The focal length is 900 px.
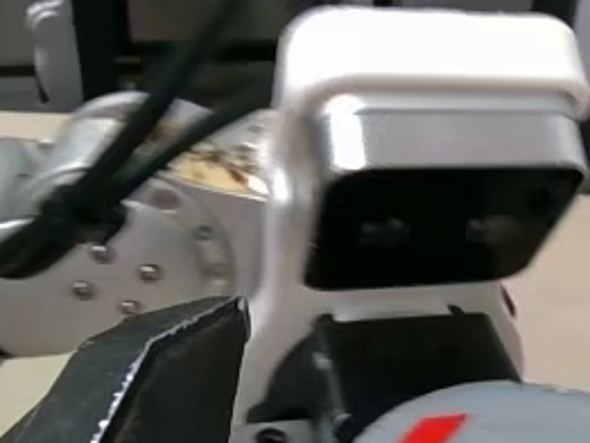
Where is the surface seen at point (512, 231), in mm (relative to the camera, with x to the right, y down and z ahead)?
(35, 2, 140)

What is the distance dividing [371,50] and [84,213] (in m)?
0.063

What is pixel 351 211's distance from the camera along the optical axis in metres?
0.130

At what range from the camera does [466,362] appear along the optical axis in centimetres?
15.1

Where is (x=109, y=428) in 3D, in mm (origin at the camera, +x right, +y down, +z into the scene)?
(-14, 16, 71)

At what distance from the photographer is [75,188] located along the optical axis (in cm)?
16.0

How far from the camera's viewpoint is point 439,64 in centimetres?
12.6

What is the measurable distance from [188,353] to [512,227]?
0.069 m

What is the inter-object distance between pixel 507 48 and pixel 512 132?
1.3 cm

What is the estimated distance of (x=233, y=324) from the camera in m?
0.098

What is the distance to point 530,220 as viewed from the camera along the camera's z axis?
13.6 cm

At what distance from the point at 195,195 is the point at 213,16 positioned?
3.06 inches

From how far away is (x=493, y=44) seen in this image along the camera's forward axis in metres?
0.130

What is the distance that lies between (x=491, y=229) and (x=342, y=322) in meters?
0.036

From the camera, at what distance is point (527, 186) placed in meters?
0.128

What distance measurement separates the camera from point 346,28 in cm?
13.0

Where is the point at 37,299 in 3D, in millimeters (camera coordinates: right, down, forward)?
(-62, 19, 234)
